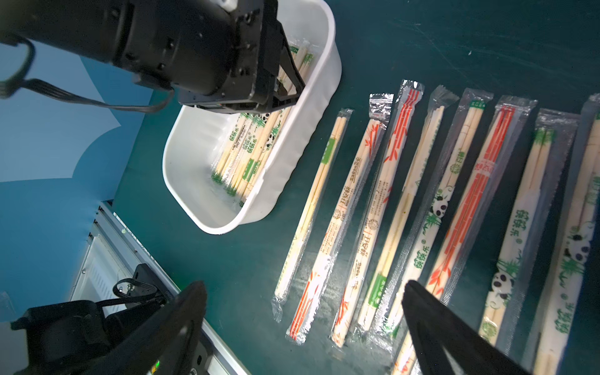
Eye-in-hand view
If you want to line up with the white storage box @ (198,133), is it a left or a right move?
=> Left
In the approach direction, what's the distance between the fingertips and the white storage box?
=> Roughly 0.233 m
